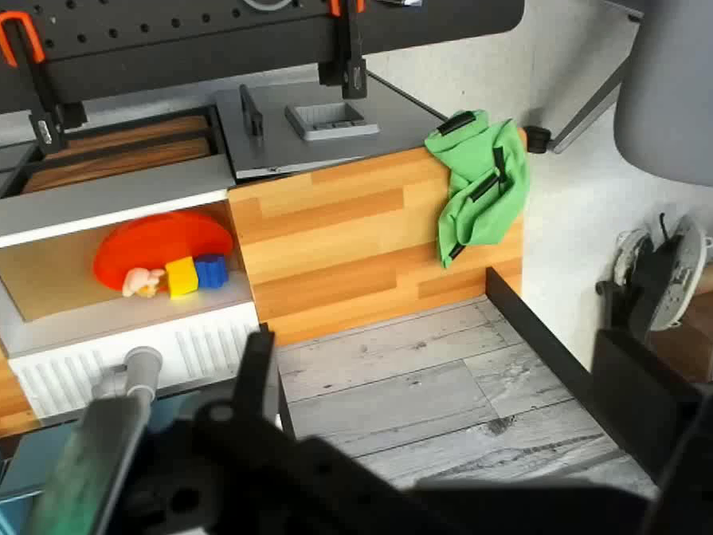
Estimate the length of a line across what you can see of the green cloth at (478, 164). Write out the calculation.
Physical span ≈ 17.8 cm
Endpoints: (472, 110), (489, 245)
Apparent span = √((489 - 472)² + (245 - 110)²) = 136 px
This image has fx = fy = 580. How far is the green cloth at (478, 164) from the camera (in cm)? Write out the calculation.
Distance from the camera = focal length × physical span / apparent span = 580 × 17.8 / 136 = 75.9 cm
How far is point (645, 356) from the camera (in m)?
0.139
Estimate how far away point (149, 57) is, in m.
0.550
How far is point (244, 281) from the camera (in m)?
0.846
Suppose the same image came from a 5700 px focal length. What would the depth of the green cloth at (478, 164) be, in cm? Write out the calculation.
Distance from the camera = focal length × physical span / apparent span = 5700 × 17.8 / 136 = 746.0 cm
